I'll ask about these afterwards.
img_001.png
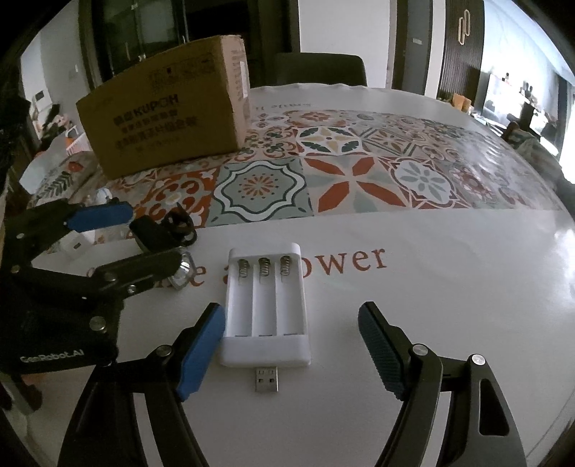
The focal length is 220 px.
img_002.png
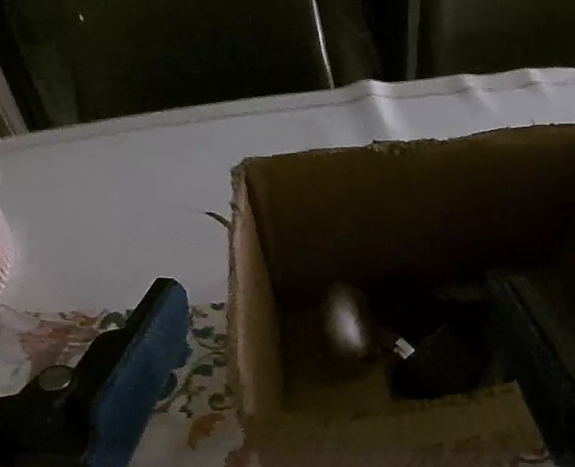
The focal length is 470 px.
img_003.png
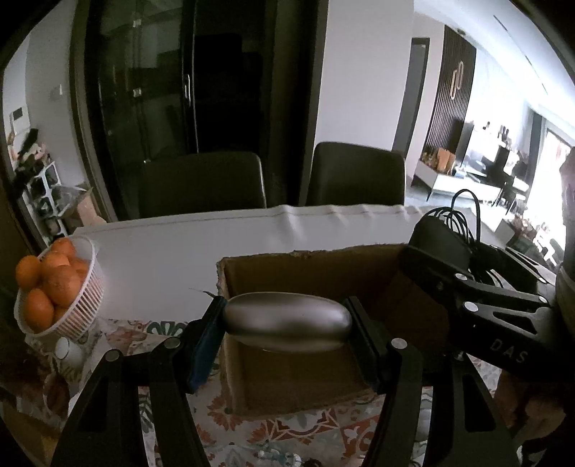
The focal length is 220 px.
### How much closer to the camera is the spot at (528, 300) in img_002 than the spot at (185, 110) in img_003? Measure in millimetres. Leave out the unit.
940

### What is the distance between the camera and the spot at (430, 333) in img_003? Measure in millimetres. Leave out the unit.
204

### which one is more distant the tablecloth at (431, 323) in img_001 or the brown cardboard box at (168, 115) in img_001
brown cardboard box

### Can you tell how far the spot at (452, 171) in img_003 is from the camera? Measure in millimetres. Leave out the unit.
2045

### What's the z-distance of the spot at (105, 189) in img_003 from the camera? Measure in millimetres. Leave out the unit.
1183

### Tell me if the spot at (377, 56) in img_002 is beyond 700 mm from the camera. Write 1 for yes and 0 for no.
1

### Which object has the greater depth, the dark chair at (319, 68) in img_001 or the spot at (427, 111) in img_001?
dark chair at (319, 68) in img_001

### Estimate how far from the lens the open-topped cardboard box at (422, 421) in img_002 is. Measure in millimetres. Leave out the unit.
157

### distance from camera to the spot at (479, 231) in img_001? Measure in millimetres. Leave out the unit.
160

